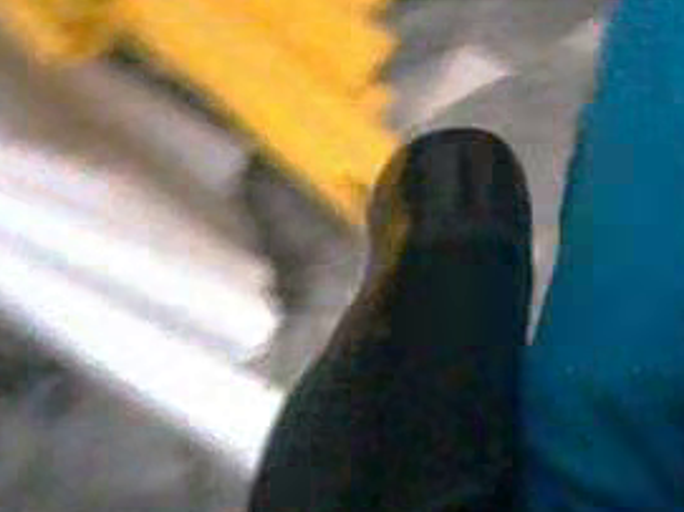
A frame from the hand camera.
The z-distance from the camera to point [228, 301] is ninety-two centimetres.
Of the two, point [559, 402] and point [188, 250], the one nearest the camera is point [559, 402].
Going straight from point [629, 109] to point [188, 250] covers eighty-five centimetres.
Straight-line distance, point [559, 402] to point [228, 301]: eighty-five centimetres.
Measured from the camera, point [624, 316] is seven centimetres away.
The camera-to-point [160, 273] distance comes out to eighty-eight centimetres.
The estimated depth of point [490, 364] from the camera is seven centimetres.
